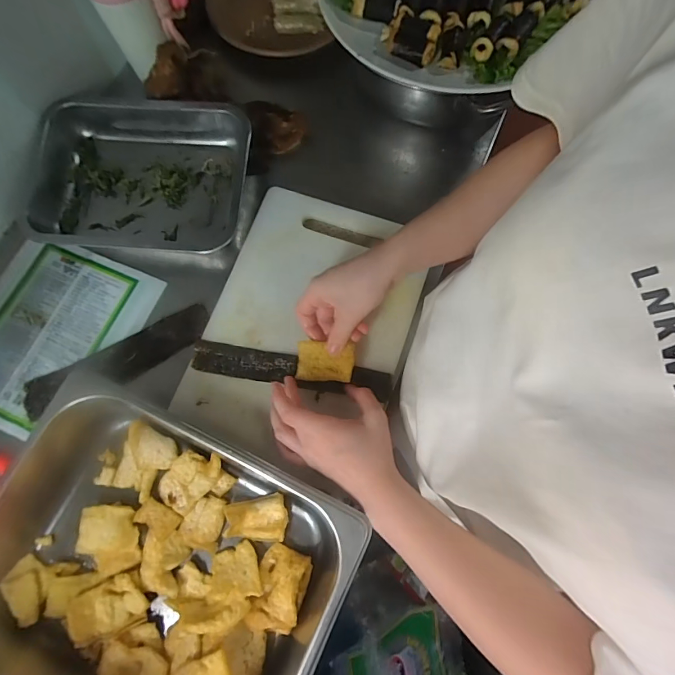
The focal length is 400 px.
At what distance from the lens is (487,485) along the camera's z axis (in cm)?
25.8

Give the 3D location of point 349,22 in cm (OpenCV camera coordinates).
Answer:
(1.3, -36.3, 46.2)

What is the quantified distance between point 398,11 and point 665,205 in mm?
434

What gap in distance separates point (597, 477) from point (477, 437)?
111 millimetres

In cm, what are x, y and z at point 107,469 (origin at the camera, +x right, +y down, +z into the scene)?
(-24.0, 13.8, 41.9)

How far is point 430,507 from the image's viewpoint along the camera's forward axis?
0.339 metres

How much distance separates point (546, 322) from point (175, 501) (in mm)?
381

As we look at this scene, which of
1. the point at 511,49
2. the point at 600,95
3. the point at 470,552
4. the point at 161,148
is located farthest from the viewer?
the point at 161,148

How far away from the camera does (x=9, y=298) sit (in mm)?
481

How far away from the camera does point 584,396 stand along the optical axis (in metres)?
0.192

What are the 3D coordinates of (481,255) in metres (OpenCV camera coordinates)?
(0.087, -0.050, 0.242)

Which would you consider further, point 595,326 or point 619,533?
point 595,326

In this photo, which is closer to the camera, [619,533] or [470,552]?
[619,533]

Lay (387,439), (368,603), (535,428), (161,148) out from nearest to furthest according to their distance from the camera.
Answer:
1. (535,428)
2. (387,439)
3. (161,148)
4. (368,603)

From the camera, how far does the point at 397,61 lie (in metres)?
0.445

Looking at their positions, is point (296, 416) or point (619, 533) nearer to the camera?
point (619, 533)

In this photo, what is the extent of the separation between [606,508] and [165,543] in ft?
1.263

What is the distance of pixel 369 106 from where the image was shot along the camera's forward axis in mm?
548

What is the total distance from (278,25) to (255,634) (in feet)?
2.391

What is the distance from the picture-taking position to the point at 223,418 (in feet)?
1.385

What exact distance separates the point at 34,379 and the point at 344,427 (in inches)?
14.14

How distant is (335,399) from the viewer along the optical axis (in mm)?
427

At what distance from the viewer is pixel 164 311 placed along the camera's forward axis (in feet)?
1.529
